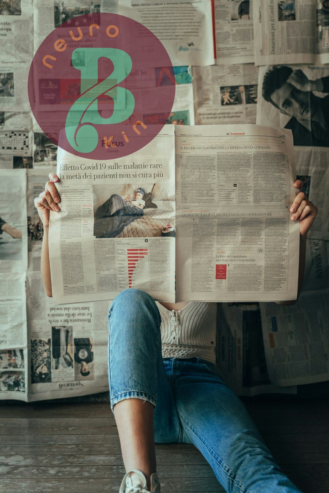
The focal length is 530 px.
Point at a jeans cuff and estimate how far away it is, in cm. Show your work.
Position in the image: (132, 396)
Edges: (109, 399), (156, 399)
Size in the image = 156 - 109 = 47 px
Actual size ~ 11.2 cm
Depth = focal length * actual size / size in the image = 530 * 11.2 / 47 = 126.3 cm
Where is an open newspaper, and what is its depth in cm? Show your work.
Position in the image: (201, 218)
Edges: (49, 239), (292, 200)
Size in the image = sqrt((292 - 49)**2 + (239 - 200)**2) = 246 px
Actual size ~ 70.4 cm
Depth = focal length * actual size / size in the image = 530 * 70.4 / 246 = 151.7 cm
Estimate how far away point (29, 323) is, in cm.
186.9
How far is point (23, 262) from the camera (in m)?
1.851
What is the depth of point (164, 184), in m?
1.507
